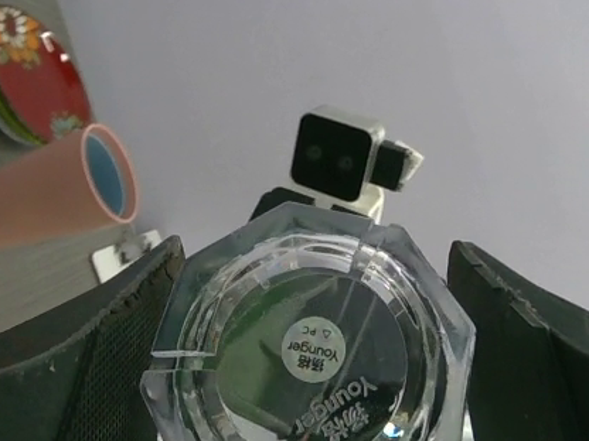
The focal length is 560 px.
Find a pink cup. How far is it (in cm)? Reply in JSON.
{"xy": [72, 185], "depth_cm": 42.1}
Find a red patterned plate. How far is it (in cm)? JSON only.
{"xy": [36, 75], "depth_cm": 57.7}
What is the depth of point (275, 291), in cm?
11.2
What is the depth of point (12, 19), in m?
0.564
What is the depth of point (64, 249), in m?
0.590
